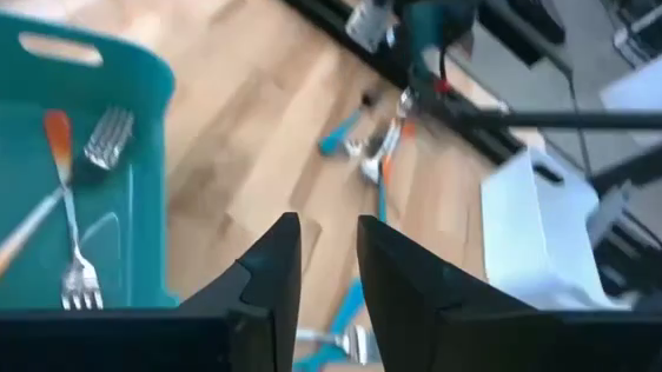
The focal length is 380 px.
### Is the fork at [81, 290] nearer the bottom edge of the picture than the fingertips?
Yes.

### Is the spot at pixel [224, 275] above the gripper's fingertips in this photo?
No.

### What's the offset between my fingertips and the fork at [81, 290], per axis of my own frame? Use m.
I'd say 0.148 m left, 0.104 m down and 0.105 m forward.

